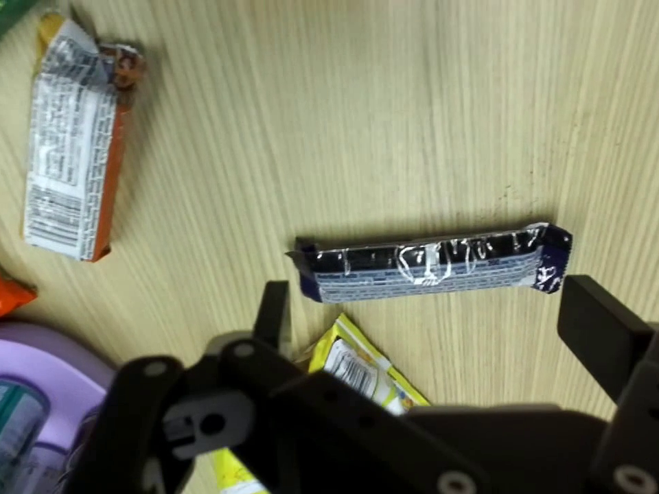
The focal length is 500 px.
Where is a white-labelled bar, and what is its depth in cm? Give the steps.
Location: (67, 151)
Opposite edges: (68, 256), (94, 37)
Apparent size = sqrt((94 - 68)**2 + (256 - 37)**2) = 221 px
Physical size ~ 11.4 cm
Distance = focal length * physical size / apparent size = 500 * 11.4 / 221 = 25.8 cm
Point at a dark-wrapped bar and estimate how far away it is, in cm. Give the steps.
Location: (430, 267)
Opposite edges: (297, 269), (569, 256)
Apparent size = sqrt((569 - 297)**2 + (269 - 256)**2) = 272 px
Physical size ~ 15.5 cm
Distance = focal length * physical size / apparent size = 500 * 15.5 / 272 = 28.5 cm
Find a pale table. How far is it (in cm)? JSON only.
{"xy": [368, 138], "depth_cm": 26.5}
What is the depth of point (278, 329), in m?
0.13
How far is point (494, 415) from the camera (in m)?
0.10
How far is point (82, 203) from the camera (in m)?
0.25
